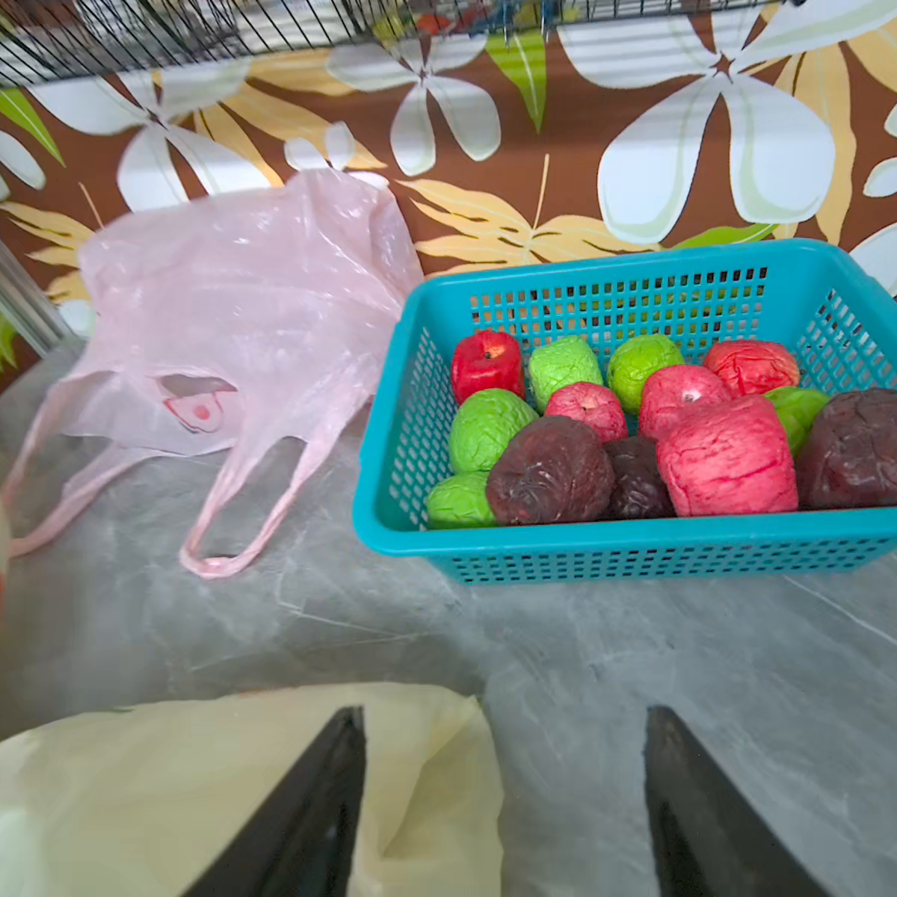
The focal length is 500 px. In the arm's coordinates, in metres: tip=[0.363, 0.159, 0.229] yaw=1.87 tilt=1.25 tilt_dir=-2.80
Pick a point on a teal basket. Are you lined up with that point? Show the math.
Teal basket: at (783, 291)
Going straight down, the gripper lands at: (553, 891)
Offset right in the picture ~ 0.221 m
Offset up in the picture ~ 0.354 m
Picture right, in the arm's axes = (cos(yaw), sin(yaw)) = (cos(1.87), sin(1.87)) = (-0.295, 0.956)
Picture up, in the arm's axes = (-sin(yaw), cos(yaw)) = (-0.956, -0.295)
Move = offset right * picture right + offset up * picture up = 0.221 * (-0.295, 0.956) + 0.354 * (-0.956, -0.295) = (-0.404, 0.107) m
Target = tip + move = (0.363, 0.159) + (-0.404, 0.107) = (-0.041, 0.266) m
Distance to move = sqrt((-0.404)**2 + 0.107**2) = 0.418 m
Lined up (within 0.02 m)? 0.418 >= 0.02, so no
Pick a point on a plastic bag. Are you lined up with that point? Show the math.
Plastic bag: at (250, 291)
Going straight down, the gripper lands at: (553, 891)
Offset right in the picture ~ -0.231 m
Offset up in the picture ~ 0.366 m
Picture right, in the arm's axes = (cos(yaw), sin(yaw)) = (cos(1.87), sin(1.87)) = (-0.295, 0.956)
Picture up, in the arm's axes = (-sin(yaw), cos(yaw)) = (-0.956, -0.295)
Move = offset right * picture right + offset up * picture up = -0.231 * (-0.295, 0.956) + 0.366 * (-0.956, -0.295) = (-0.282, -0.329) m
Target = tip + move = (0.363, 0.159) + (-0.282, -0.329) = (0.081, -0.170) m
Distance to move = sqrt((-0.282)**2 + (-0.329)**2) = 0.433 m
Lined up (within 0.02 m)? 0.433 >= 0.02, so no
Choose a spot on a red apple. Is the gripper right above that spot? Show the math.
Red apple: at (489, 353)
Going straight down, the gripper lands at: (553, 891)
Offset right in the picture ~ -0.027 m
Offset up in the picture ~ 0.323 m
Picture right, in the arm's axes = (cos(yaw), sin(yaw)) = (cos(1.87), sin(1.87)) = (-0.295, 0.956)
Picture up, in the arm's axes = (-sin(yaw), cos(yaw)) = (-0.956, -0.295)
Move = offset right * picture right + offset up * picture up = -0.027 * (-0.295, 0.956) + 0.323 * (-0.956, -0.295) = (-0.301, -0.121) m
Target = tip + move = (0.363, 0.159) + (-0.301, -0.121) = (0.062, 0.038) m
Distance to move = sqrt((-0.301)**2 + (-0.121)**2) = 0.324 m
Lined up (within 0.02 m)? 0.324 >= 0.02, so no
